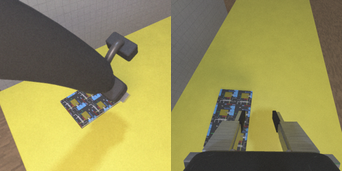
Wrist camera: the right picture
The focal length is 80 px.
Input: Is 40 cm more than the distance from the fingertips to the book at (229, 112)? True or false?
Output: true
